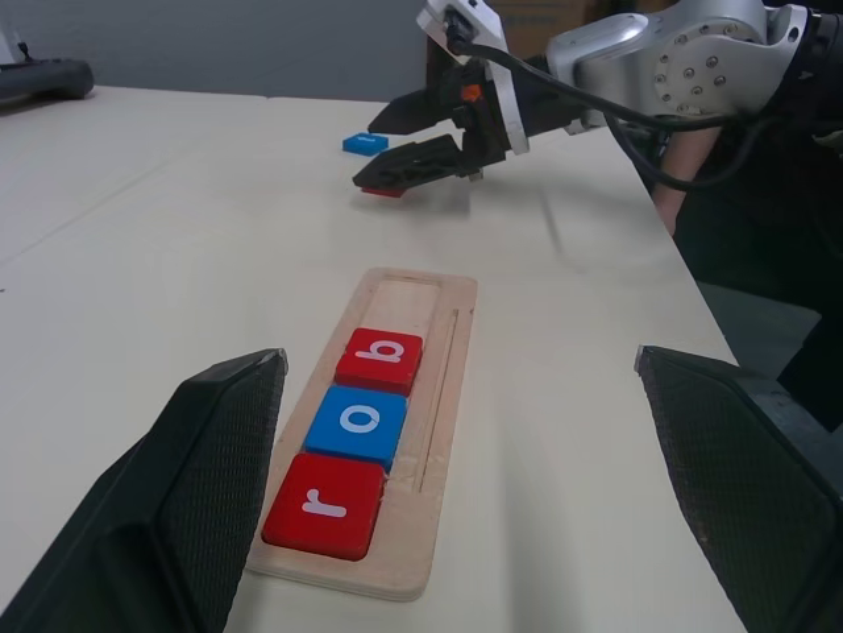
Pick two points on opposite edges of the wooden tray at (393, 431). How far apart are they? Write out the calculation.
True span ≈ 5.6 cm
Opposite edges: (293, 411), (451, 443)
Apparent span = √((451 − 293)² + (443 − 411)²) = 161 px
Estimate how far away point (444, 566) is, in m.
0.146
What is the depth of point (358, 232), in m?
0.311
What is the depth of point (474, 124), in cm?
31.9
